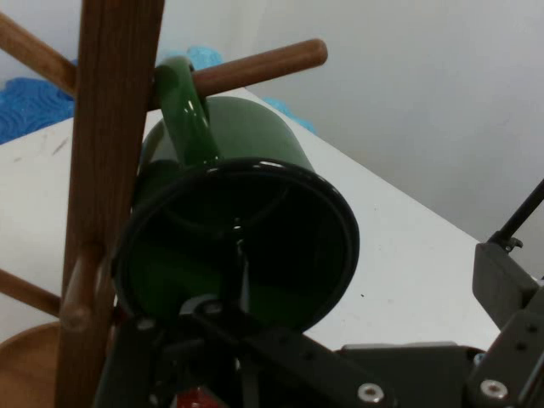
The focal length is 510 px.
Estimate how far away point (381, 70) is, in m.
1.009
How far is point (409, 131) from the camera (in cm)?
105.2
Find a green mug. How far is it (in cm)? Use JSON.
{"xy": [246, 165], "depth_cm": 16.3}
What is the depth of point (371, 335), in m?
0.461
